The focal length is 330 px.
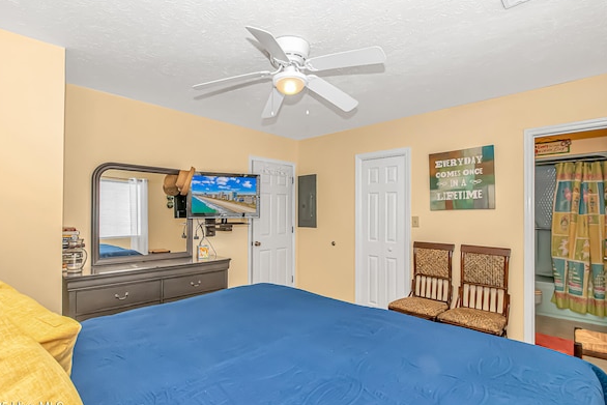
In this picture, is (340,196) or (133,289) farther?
(340,196)

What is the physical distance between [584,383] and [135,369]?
5.66ft

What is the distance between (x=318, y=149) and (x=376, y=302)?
223 centimetres

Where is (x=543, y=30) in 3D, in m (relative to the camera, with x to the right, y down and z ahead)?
(1.45, -1.04, 2.04)

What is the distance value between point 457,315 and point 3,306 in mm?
3060

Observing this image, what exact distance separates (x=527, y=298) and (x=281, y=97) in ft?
9.36

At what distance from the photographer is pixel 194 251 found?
380cm

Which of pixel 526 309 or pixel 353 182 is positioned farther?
pixel 353 182

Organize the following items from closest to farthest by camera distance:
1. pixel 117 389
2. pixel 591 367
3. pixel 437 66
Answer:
pixel 117 389 < pixel 591 367 < pixel 437 66

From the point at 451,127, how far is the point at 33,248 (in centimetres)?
376

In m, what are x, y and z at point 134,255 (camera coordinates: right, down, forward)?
(-1.69, 0.53, 3.30)

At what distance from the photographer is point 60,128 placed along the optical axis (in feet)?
7.43

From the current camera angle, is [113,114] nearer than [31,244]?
No

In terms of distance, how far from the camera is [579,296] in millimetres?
4047

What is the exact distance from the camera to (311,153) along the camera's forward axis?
4894mm

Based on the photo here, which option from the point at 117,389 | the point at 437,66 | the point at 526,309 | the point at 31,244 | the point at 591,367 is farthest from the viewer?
the point at 526,309

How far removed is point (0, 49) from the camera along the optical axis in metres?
2.06

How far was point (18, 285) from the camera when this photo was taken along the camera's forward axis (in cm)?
212

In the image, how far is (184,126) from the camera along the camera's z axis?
3767 mm

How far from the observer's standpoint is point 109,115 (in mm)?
3181

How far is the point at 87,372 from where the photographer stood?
126 cm

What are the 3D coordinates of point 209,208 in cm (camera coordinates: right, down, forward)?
(-106, 7, 376)

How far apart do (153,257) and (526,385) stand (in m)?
3.24
